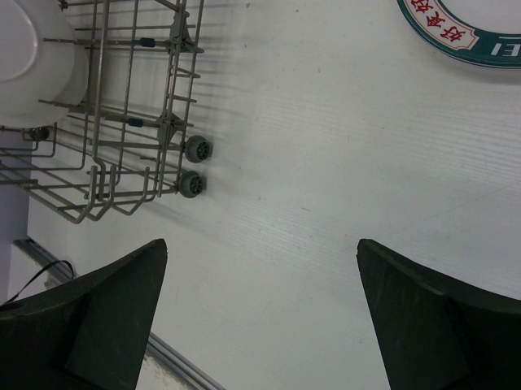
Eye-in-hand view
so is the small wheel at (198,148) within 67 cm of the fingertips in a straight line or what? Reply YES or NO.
YES

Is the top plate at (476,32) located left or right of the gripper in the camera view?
right

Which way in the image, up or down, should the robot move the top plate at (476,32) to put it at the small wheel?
down

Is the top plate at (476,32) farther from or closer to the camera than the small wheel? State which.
closer

